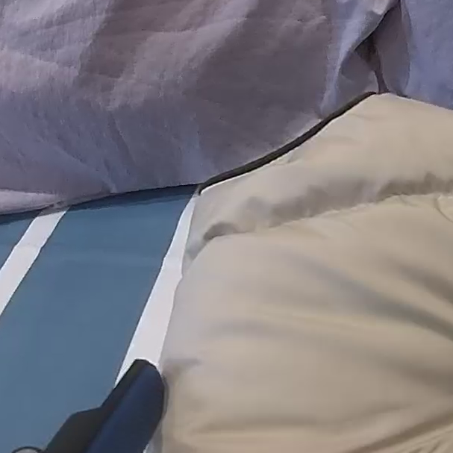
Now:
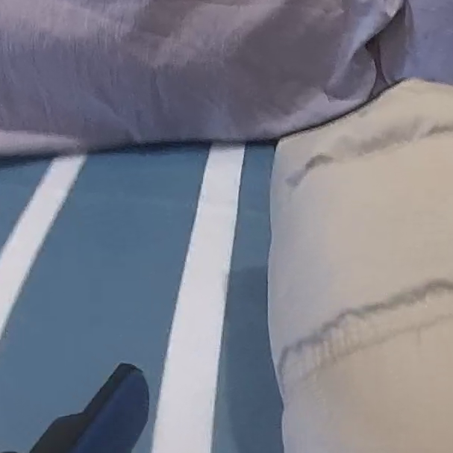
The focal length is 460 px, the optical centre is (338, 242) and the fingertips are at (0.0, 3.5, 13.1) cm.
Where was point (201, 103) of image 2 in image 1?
[170, 143]
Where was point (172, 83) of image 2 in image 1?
[132, 124]
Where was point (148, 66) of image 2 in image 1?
[104, 110]
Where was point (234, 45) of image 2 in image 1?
[194, 74]
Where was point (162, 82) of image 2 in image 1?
[122, 125]
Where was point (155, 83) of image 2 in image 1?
[115, 127]
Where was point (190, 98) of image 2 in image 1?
[156, 139]
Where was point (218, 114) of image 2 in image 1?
[191, 154]
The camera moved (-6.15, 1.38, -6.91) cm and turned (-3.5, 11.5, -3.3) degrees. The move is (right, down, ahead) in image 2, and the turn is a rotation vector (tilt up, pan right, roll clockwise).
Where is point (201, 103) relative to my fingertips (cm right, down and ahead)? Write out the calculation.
In image 1: (170, 143)
Lens distortion: noticeable, but triangulation still works here
With the camera's turn undone = (170, 143) rotated by (3.5, -11.5, 3.3) degrees = (59, 88)
Disparity in x = 59 - 201 = -142 px
Pixels from centre = 59 - 338 = -279 px
Depth = (focal length * move right - pixels from centre * move ahead) / disparity = (460 * (-6.15) - (-279) * (-6.91)) / (-142) = (-2829 - 1927.89) / (-142) = -4756.89 / (-142) = 33.5 cm
Right of the camera ~ -10.6 cm
Down from the camera ~ -10.9 cm
From the fingertips = (right, down, depth) - fingertips = (-10.6, -10.9, 33.5) - (0.0, 3.5, 13.1) = (-10.6, -14.4, 20.4) cm
Is that point where the fingertips would close? no
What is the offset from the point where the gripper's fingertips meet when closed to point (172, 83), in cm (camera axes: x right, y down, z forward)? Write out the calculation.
In image 1: (132, 124)
Lens distortion: noticeable, but triangulation still works here
With the camera's turn undone = (132, 124) rotated by (3.5, -11.5, 3.3) degrees = (12, 61)
Disparity in x = 12 - 172 = -160 px
Pixels from centre = 12 - 338 = -326 px
Depth = (focal length * move right - pixels from centre * move ahead) / disparity = (460 * (-6.15) - (-326) * (-6.91)) / (-160) = (-2829 - 2252.66) / (-160) = -5081.66 / (-160) = 31.8 cm
Right of the camera ~ -12.6 cm
Down from the camera ~ -12.1 cm
From the fingertips = (right, down, depth) - fingertips = (-12.6, -12.1, 31.8) - (0.0, 3.5, 13.1) = (-12.6, -15.6, 18.7) cm
Is that point where the fingertips would close? no
